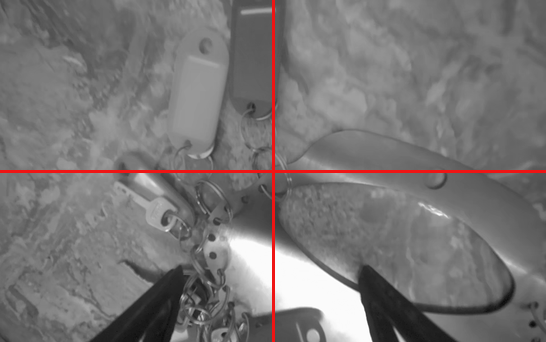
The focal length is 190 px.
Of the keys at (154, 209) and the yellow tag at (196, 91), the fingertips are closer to the keys.
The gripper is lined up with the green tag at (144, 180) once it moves 6.2cm to the left and 3.9cm up.
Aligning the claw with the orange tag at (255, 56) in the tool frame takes 0.5cm to the left and 9.0cm up.
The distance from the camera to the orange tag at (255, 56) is 7.5cm.
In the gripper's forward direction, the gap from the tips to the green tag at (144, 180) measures 2.2cm.
